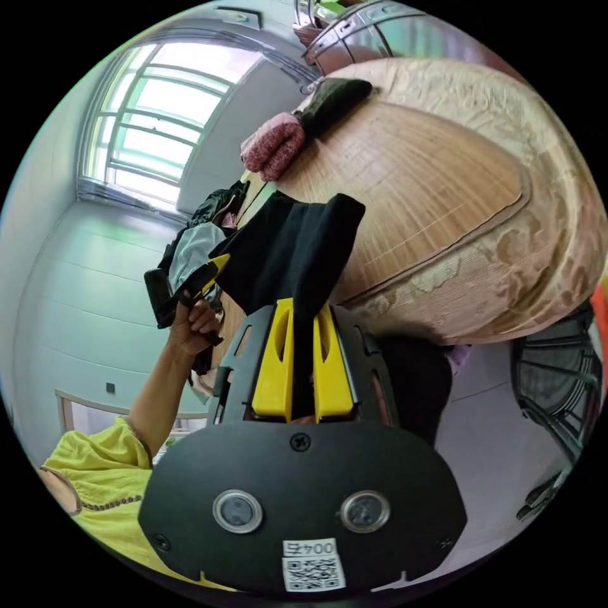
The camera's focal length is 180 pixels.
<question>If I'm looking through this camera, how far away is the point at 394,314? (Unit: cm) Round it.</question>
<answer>20 cm.</answer>
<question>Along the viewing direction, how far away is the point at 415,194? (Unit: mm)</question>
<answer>Maybe 185 mm.</answer>
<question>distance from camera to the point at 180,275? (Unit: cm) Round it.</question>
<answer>82 cm.</answer>
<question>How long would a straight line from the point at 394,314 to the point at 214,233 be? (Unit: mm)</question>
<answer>Straight line: 892 mm.</answer>
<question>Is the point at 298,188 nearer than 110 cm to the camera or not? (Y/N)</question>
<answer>Y</answer>
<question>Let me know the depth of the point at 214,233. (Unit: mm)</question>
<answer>Its depth is about 771 mm.</answer>
